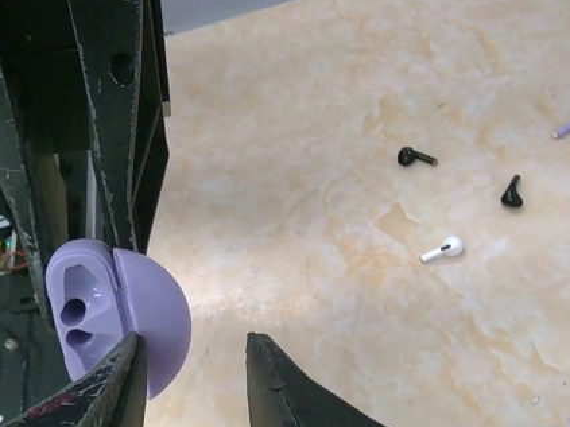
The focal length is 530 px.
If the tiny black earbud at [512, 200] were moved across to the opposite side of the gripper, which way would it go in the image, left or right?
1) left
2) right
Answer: 1
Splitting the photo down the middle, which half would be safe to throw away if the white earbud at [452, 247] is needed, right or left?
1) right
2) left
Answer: 2
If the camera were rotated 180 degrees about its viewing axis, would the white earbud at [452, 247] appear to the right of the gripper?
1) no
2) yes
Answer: 1
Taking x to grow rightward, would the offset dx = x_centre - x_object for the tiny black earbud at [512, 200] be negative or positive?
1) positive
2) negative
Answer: 2
